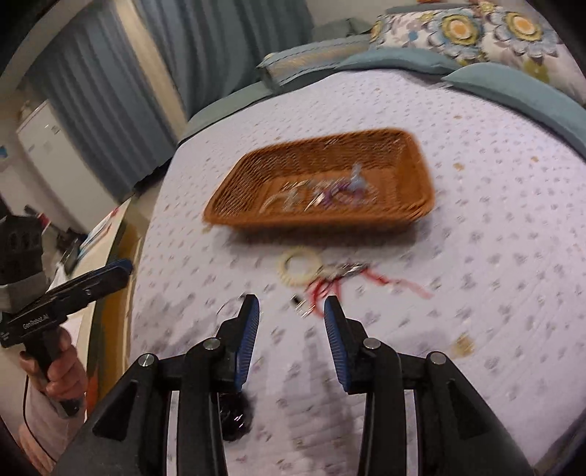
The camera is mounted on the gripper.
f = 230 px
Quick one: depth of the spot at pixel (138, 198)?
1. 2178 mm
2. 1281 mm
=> 1
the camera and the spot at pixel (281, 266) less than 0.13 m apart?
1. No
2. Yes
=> 1
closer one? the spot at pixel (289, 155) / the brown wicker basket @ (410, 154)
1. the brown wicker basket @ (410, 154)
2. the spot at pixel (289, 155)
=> 1
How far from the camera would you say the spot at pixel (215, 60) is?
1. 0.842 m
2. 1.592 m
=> 2
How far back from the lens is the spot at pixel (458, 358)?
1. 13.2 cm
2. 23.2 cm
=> 1
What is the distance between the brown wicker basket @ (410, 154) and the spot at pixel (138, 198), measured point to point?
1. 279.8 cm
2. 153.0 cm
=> 1
